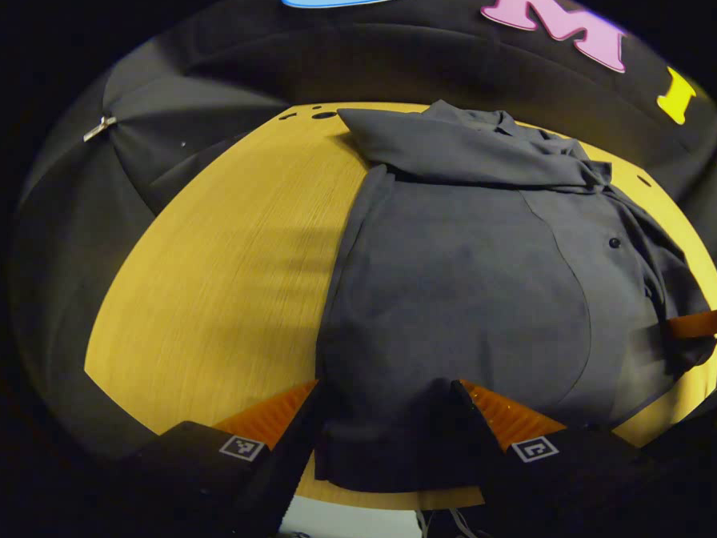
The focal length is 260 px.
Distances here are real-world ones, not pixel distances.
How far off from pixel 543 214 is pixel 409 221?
0.502 feet

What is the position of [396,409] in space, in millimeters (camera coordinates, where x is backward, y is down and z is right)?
(-127, 93, 20)

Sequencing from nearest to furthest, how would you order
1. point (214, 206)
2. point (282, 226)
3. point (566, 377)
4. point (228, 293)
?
point (566, 377) < point (228, 293) < point (282, 226) < point (214, 206)

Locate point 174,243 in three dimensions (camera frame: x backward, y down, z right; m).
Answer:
(-0.242, -0.035, -0.217)

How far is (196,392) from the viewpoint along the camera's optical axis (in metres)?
0.14

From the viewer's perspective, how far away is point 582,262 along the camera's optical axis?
17.6 centimetres

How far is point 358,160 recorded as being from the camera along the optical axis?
30.1cm

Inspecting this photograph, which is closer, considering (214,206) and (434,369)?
(434,369)

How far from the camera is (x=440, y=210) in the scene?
0.23 meters

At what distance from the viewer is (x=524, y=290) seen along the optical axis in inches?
6.60

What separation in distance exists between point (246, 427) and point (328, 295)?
0.377 feet

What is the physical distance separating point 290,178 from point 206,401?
0.28 m

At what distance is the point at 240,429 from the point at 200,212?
0.29 metres

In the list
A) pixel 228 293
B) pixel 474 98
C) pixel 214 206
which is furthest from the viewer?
pixel 474 98

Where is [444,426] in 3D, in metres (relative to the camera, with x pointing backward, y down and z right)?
(-0.116, 0.104, 0.047)

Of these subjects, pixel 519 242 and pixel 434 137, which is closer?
pixel 519 242

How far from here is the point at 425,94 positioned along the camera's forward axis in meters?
0.45

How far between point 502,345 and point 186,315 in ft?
0.81

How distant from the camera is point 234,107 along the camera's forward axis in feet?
1.61

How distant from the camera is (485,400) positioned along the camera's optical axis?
10.2 cm

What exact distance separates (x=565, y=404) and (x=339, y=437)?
0.15 metres

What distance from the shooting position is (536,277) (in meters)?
0.17

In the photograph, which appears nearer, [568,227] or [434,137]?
[568,227]
